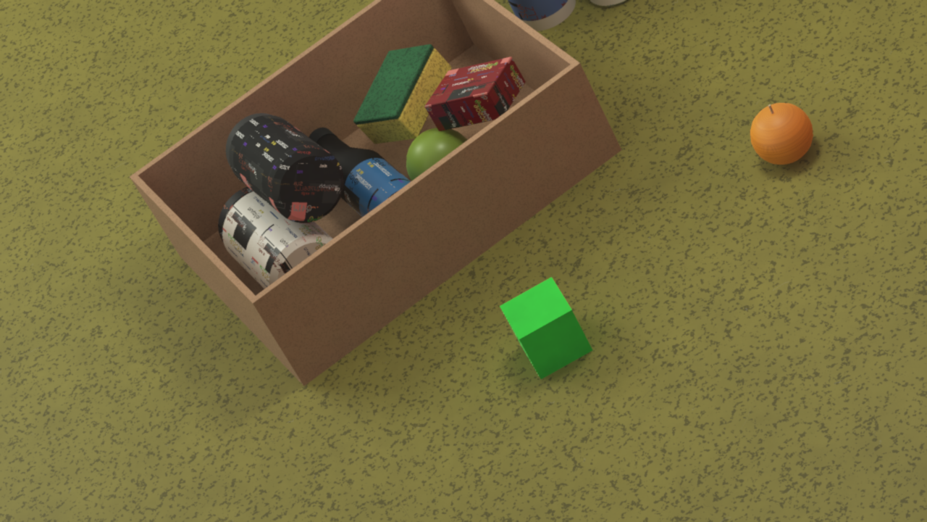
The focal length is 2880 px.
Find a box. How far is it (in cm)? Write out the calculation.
Pixel: (475, 94)
Edges: (425, 105), (524, 83)
Size in pixels = sqrt((524 - 425)**2 + (105 - 83)**2) = 101 px
Real size ~ 10.2 cm
Depth = focal length * real size / size in pixels = 2880 * 10.2 / 101 = 290.9 cm
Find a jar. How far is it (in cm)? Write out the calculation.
Pixel: (284, 167)
Edges: (260, 196), (308, 137)
Size in pixels = sqrt((308 - 260)**2 + (196 - 137)**2) = 76 px
Real size ~ 7.5 cm
Depth = focal length * real size / size in pixels = 2880 * 7.5 / 76 = 284.2 cm
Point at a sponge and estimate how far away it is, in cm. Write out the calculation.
Pixel: (401, 94)
Edges: (378, 143), (427, 44)
Size in pixels = sqrt((427 - 378)**2 + (143 - 44)**2) = 110 px
Real size ~ 11.3 cm
Depth = focal length * real size / size in pixels = 2880 * 11.3 / 110 = 295.9 cm
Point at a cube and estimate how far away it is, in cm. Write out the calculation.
Pixel: (546, 328)
Edges: (526, 291), (566, 364)
Size in pixels = sqrt((566 - 526)**2 + (364 - 291)**2) = 83 px
Real size ~ 7.8 cm
Depth = focal length * real size / size in pixels = 2880 * 7.8 / 83 = 270.7 cm
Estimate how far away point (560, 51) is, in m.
2.858
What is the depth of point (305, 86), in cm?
304.3
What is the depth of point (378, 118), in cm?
294.2
